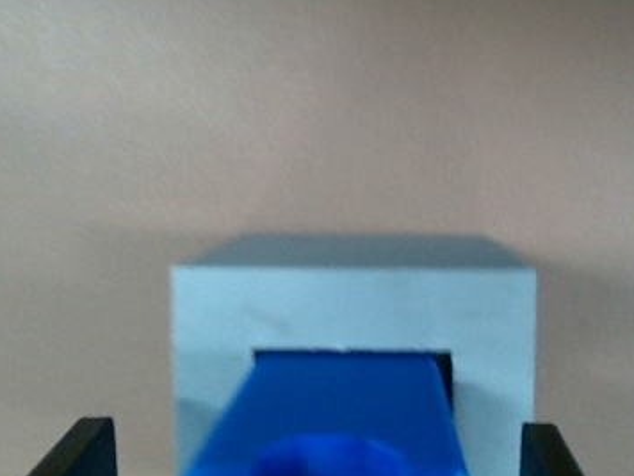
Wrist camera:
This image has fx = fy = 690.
(1) What's the camera's distance to point [9, 22]? In centimetres, please.
Solution: Roughly 25.0 cm.
(2) What's the camera's distance to point [481, 182]? In centimetres, please.
Solution: Roughly 24.3 cm.
(3) What's the camera's distance to point [545, 259]? In centimetres, please.
Solution: Roughly 24.4 cm.
(4) What's the camera's distance to point [536, 464]? In centimetres, please.
Solution: Roughly 12.7 cm.
(5) What's the camera's distance to point [337, 425]? In centimetres, please.
Solution: Roughly 13.4 cm.
